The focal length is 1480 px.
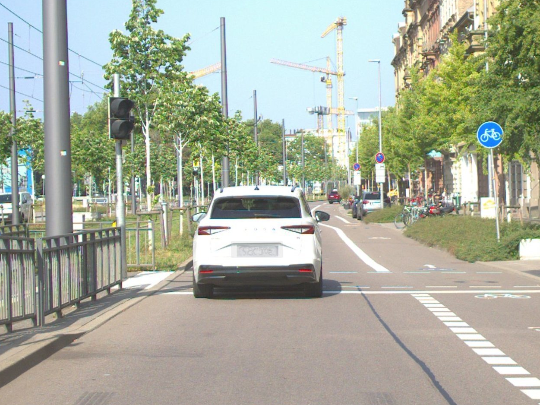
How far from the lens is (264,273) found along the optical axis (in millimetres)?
19604

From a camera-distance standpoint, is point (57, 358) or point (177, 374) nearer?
point (177, 374)

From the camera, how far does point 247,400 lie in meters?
10.5

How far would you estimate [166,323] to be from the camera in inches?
652

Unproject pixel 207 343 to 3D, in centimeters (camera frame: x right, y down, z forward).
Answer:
(-60, 136, 1431)

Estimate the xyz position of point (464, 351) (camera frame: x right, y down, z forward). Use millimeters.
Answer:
(1779, 1352, 13482)

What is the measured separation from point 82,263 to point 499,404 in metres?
8.81

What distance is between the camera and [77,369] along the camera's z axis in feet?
40.2

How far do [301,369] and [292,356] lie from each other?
0.86 m

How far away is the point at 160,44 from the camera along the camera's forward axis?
35.5 metres

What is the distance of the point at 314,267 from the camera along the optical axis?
19.5m

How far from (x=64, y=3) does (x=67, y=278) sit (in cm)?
366

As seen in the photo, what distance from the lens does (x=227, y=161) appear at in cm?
6545

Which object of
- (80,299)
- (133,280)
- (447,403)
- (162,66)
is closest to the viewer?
(447,403)

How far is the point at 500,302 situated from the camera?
19.3 meters

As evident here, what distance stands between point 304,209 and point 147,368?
7593 mm

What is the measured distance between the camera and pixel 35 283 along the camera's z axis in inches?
615

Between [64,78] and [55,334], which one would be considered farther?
[64,78]

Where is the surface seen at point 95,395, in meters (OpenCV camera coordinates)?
(-1.28, 1.40, 10.84)

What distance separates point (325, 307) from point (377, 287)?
4.50m

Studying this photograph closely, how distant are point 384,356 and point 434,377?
147cm

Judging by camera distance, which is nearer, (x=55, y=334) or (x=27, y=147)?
(x=55, y=334)

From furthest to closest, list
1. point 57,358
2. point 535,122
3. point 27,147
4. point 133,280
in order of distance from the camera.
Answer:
1. point 27,147
2. point 535,122
3. point 133,280
4. point 57,358
